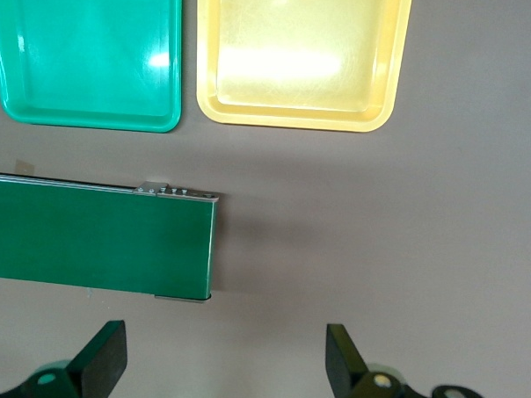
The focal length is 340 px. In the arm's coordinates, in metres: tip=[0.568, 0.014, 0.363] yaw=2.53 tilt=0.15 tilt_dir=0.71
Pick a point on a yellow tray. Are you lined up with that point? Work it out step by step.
Yellow tray: at (311, 61)
Going straight down, the gripper lands at: (250, 186)
Error right in the image ~ 0.085 m
Error up in the image ~ 0.173 m
Image right, in the arm's axes = (cos(yaw), sin(yaw)) = (cos(2.53), sin(2.53)) = (-0.819, 0.574)
Image up, in the arm's axes = (-sin(yaw), cos(yaw)) = (-0.574, -0.819)
Move = error right * image right + error up * image up = 0.085 * (-0.819, 0.574) + 0.173 * (-0.574, -0.819) = (-0.169, -0.093) m
Goal = tip + move = (0.568, 0.014) + (-0.169, -0.093) = (0.399, -0.079) m
Distance to move = sqrt((-0.169)**2 + (-0.093)**2) = 0.193 m
Lined up (within 0.02 m)? 0.193 >= 0.02, so no
